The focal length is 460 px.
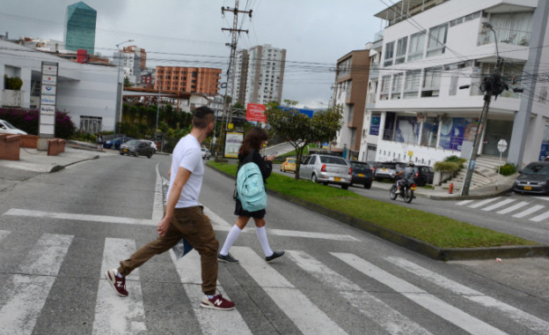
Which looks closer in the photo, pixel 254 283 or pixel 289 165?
pixel 254 283

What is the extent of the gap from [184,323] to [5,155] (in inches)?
548

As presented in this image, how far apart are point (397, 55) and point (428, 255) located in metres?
36.8

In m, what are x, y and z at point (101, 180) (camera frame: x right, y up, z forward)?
(-5.43, -0.40, 14.48)

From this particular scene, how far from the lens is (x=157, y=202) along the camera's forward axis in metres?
11.0

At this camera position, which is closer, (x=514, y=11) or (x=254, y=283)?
(x=254, y=283)

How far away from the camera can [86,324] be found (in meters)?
3.76

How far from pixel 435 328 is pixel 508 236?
6.07m

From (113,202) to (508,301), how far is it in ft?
26.2

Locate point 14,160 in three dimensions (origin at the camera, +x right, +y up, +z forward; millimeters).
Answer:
(-8734, 221, 15486)

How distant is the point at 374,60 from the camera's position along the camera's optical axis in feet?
185

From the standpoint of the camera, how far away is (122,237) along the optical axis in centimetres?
693

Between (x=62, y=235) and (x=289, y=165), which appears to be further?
(x=289, y=165)

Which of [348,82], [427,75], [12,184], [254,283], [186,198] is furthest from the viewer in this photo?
[348,82]

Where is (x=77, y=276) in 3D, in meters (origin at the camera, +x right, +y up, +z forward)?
(-2.10, -1.16, 4.92)

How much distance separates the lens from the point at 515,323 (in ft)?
15.7

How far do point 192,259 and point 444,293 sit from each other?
3.25 m

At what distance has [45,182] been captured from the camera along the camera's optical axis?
1195 centimetres

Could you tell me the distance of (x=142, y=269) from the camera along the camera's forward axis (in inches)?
213

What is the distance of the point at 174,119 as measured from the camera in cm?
7864

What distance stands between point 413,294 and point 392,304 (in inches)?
25.3

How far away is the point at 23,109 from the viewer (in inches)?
1643

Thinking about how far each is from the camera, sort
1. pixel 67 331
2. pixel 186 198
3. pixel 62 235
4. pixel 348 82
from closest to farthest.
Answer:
pixel 67 331
pixel 186 198
pixel 62 235
pixel 348 82
